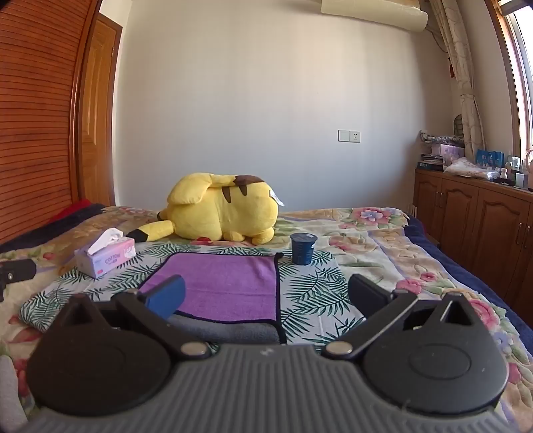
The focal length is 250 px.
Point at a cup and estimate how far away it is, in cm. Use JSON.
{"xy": [303, 248], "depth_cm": 58.8}
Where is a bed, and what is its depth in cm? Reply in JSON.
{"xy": [383, 246], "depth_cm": 74.9}
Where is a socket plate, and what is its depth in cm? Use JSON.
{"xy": [346, 136], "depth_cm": 167.1}
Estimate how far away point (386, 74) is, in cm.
151.3
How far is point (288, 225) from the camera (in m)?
0.948
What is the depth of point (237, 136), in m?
1.717
